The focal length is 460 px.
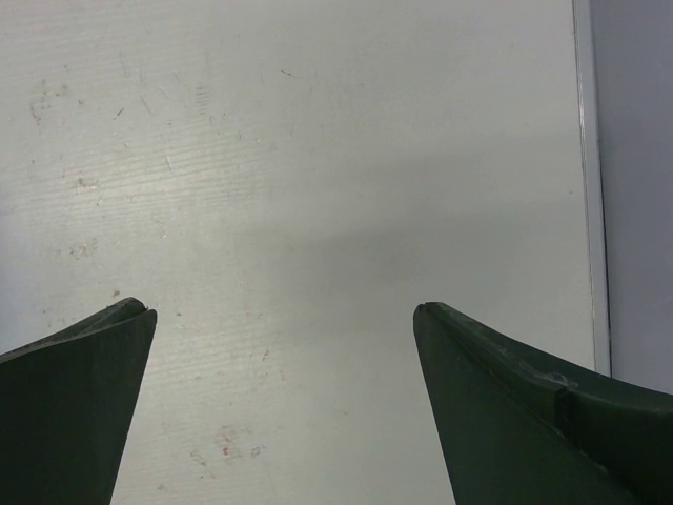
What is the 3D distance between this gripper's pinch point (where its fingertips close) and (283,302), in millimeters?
151

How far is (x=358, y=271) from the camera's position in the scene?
301mm

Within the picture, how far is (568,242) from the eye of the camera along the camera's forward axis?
314 mm

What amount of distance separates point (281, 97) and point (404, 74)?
0.077 metres

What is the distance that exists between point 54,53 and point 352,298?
24.0 cm

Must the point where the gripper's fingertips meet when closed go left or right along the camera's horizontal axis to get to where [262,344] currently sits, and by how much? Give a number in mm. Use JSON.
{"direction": "left", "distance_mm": 31}

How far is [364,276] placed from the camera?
0.989 feet

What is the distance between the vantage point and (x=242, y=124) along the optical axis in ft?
0.915

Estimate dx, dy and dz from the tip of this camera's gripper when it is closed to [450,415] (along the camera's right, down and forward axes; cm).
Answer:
(4.8, 2.5, -2.6)

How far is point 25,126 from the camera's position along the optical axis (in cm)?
26.3

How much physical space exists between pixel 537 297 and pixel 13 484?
0.309 m

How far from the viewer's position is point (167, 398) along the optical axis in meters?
0.298

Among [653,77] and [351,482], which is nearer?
[653,77]

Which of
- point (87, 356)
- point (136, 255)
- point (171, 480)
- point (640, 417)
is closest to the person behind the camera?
point (640, 417)

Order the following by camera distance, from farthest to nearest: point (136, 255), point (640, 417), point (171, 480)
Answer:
point (171, 480)
point (136, 255)
point (640, 417)

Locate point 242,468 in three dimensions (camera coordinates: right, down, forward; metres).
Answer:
(-0.065, 0.150, 0.311)

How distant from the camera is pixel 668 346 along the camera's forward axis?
0.311 metres

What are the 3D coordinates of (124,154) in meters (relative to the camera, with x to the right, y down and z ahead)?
(-0.132, -0.062, 0.273)

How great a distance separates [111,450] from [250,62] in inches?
9.18

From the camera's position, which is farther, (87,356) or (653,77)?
(653,77)

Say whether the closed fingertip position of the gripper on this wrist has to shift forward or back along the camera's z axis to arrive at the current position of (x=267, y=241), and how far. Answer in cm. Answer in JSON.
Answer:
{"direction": "forward", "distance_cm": 14.3}

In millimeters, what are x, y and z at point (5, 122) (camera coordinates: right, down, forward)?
(-205, -81, 261)

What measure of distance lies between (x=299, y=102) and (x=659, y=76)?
0.209 meters

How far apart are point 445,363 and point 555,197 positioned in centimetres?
22.5

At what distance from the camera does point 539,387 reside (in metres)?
0.081

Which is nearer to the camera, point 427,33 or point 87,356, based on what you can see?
point 87,356

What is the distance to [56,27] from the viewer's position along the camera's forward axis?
0.844 ft
